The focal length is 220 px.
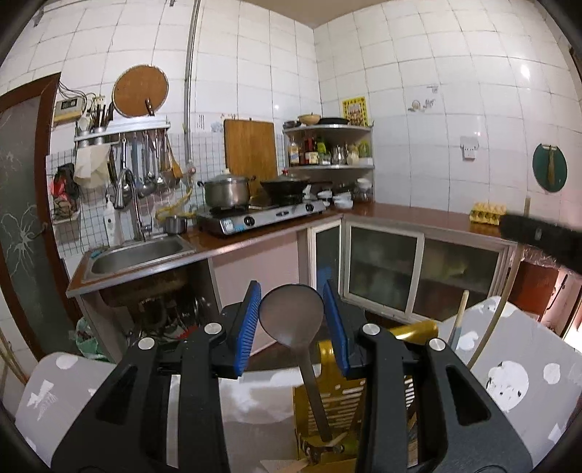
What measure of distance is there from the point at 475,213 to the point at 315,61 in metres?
2.036

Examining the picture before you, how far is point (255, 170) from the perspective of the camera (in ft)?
5.191

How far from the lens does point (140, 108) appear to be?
3.123ft

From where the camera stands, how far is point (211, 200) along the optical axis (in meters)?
1.095

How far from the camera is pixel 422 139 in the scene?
1.390 m

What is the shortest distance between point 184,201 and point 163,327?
2.505 ft

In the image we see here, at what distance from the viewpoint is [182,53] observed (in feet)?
3.352

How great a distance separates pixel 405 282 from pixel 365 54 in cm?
191.0

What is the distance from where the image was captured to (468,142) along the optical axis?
1123mm

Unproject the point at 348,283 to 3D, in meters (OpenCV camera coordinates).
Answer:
(0.406, 0.361, 1.526)

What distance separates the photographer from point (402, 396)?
43 millimetres

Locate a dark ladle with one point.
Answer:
[293,317]

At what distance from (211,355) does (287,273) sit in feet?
3.981

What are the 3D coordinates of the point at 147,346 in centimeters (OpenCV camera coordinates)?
(-5.2, 4.1, 6.1)

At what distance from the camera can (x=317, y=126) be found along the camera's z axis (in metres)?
1.582

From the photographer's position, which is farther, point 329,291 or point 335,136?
point 335,136

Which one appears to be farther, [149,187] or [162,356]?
[149,187]

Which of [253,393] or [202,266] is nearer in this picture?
[253,393]

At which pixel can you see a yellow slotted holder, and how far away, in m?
(338, 397), 0.155 m
